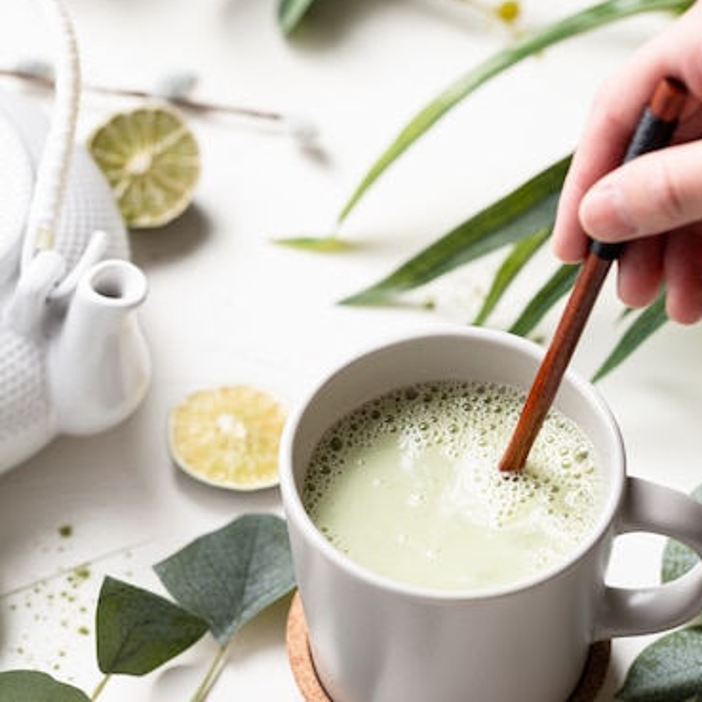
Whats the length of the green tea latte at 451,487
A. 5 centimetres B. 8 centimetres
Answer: B
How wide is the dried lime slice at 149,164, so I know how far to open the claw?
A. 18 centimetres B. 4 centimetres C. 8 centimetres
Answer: B
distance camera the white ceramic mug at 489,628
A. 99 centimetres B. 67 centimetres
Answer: B
